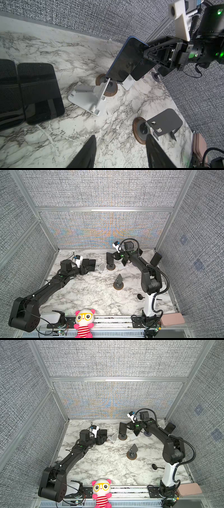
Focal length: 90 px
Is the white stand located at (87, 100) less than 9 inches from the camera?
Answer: no
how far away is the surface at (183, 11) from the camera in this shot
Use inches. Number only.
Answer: 7.3
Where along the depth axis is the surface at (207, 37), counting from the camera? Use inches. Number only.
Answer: 8.6
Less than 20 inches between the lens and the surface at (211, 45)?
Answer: yes
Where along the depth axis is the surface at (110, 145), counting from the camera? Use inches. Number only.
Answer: 10.8
